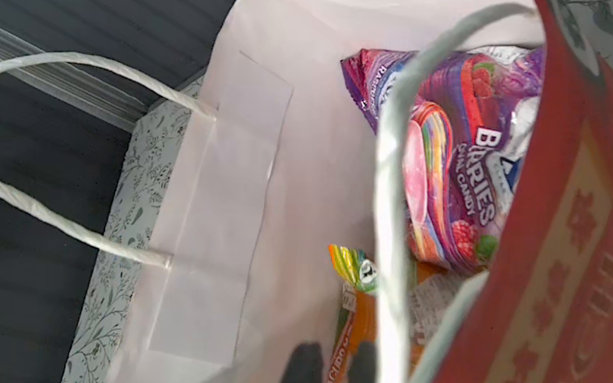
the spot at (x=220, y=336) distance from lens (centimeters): 24.0
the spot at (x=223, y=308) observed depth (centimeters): 24.2
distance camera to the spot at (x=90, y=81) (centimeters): 99.6
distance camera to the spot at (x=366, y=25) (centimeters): 24.2
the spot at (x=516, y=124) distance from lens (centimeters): 21.8
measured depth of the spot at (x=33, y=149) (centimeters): 93.9
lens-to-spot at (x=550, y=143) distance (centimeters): 11.5
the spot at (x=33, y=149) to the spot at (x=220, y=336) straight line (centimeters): 83.1
